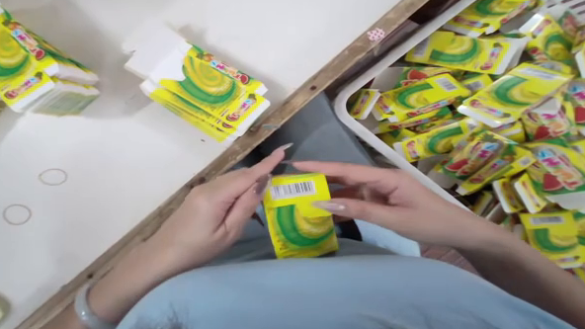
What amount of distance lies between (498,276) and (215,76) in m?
0.339

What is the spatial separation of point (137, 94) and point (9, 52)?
0.448 ft

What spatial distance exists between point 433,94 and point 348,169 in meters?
0.281

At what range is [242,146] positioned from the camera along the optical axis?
344 millimetres

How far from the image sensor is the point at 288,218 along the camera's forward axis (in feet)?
0.900

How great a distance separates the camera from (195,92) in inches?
12.68

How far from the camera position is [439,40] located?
17.88 inches

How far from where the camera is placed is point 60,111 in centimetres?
29.5

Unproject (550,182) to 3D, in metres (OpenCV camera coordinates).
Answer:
(0.341, 0.026, 0.506)

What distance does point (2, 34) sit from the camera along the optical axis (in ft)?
0.806

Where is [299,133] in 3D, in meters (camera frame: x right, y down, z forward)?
(0.007, -0.052, 0.403)

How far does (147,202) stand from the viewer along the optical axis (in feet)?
1.229

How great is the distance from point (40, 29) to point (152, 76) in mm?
169

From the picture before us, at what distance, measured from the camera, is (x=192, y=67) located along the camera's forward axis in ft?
1.050

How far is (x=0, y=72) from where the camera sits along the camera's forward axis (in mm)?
250

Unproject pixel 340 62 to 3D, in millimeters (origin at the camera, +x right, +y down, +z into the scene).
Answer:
(51, -147, 340)

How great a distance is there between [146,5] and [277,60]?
178mm

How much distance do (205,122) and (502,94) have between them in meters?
0.385
